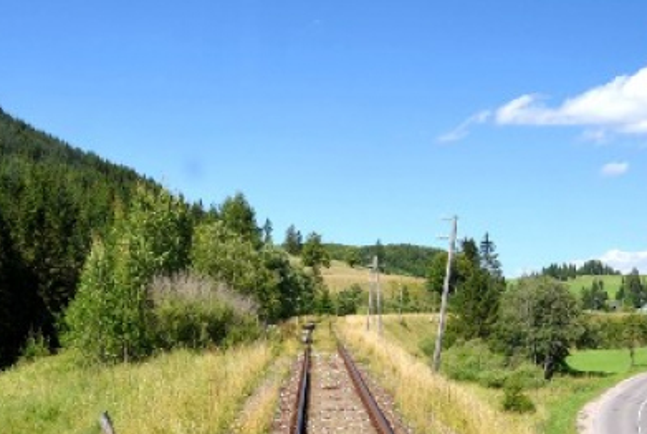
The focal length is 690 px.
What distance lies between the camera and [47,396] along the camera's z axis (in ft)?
85.3

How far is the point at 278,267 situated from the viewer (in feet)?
242

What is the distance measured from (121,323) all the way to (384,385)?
518 inches

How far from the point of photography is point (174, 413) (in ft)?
46.6

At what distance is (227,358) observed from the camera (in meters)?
24.0

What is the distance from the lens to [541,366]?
247 ft

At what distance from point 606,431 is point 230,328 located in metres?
35.1

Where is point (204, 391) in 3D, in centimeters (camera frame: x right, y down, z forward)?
(-291, 433, 1675)

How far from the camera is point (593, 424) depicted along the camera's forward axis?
5315 cm

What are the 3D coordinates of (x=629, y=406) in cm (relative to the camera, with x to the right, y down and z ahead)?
(2897, 1789, 6152)

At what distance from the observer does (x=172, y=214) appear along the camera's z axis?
35.2 metres

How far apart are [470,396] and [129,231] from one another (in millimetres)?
18496

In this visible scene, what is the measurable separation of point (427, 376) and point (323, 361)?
802 centimetres

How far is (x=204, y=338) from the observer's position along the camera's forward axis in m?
30.3

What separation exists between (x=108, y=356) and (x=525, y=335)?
58233mm

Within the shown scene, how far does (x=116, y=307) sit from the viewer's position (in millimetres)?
29035

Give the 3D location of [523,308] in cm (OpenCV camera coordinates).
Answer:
(2337, 1077, 7781)
